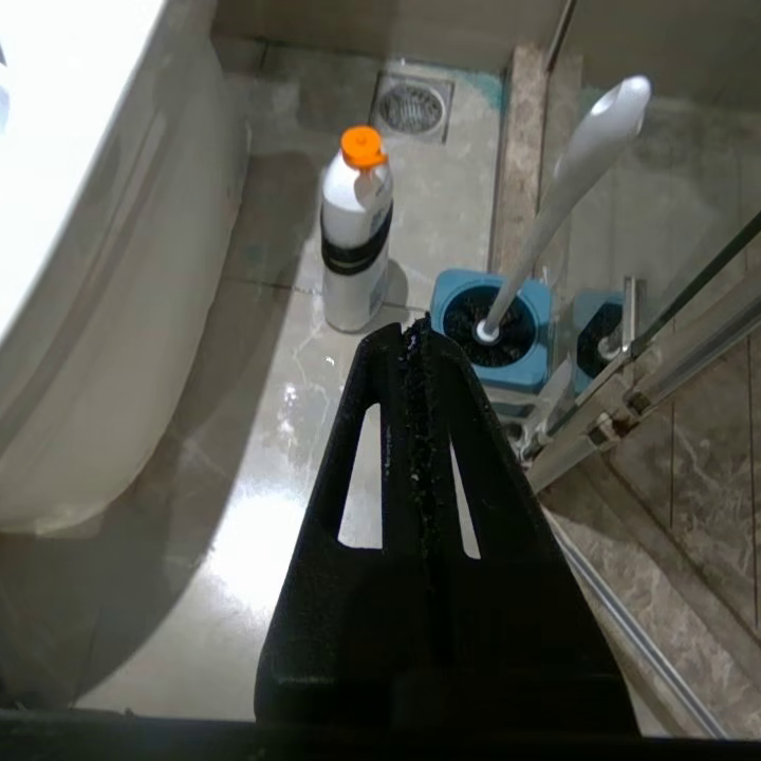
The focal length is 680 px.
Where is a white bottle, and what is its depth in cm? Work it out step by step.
Position in the image: (356, 243)
Opposite edges: (318, 226), (390, 231)
Apparent size = √((390 − 318)² + (231 − 226)²) = 72 px
Physical size ≈ 6.4 cm
Distance from the camera = focal length × physical size ÷ apparent size = 680 × 6.4 ÷ 72 = 60.4 cm
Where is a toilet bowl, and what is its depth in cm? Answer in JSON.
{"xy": [12, 318], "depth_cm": 32.0}
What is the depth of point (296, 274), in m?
0.777
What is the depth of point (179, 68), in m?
0.411
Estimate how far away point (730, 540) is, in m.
0.660
